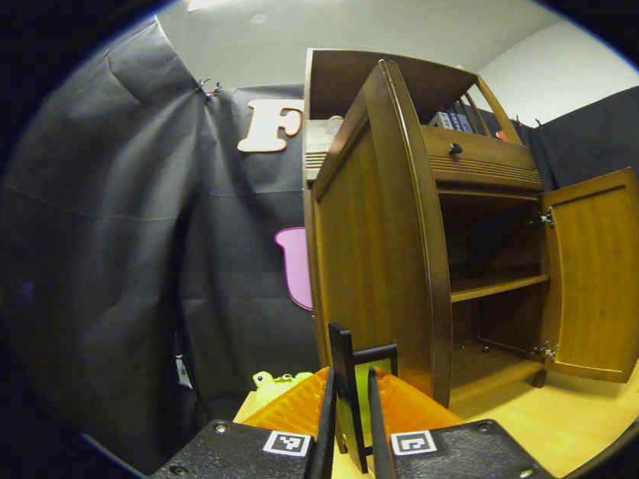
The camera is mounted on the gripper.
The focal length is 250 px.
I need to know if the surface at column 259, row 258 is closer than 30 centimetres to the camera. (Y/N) N
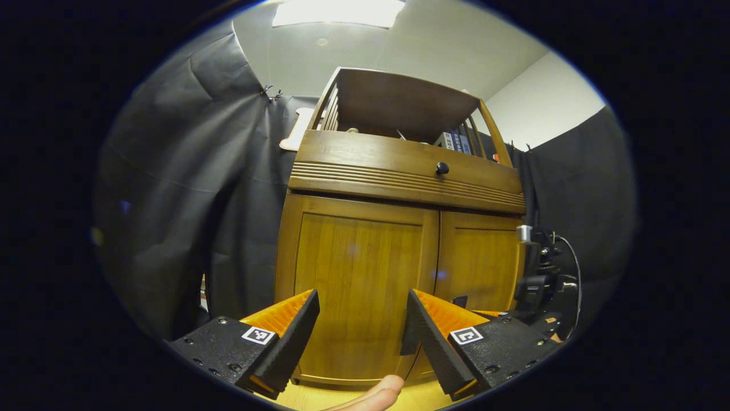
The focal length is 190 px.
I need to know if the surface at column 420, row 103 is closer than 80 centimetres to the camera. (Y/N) Y
